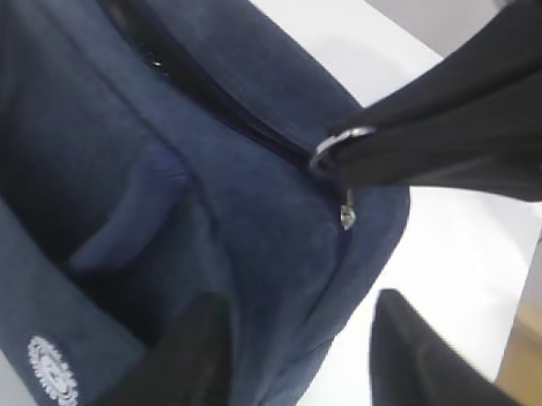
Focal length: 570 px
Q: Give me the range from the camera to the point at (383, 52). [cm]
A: The estimated depth of the point at (383, 52) from the camera is 69.9cm.
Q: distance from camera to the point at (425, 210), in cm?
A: From the viewpoint of this photo, the point at (425, 210) is 54.2cm away.
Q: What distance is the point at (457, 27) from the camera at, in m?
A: From where the picture was taken, the point at (457, 27) is about 0.915m away.
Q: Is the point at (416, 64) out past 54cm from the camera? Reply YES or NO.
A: YES
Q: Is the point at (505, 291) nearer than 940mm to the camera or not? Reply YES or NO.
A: YES
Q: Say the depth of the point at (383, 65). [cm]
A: The camera is separated from the point at (383, 65) by 68.1cm.
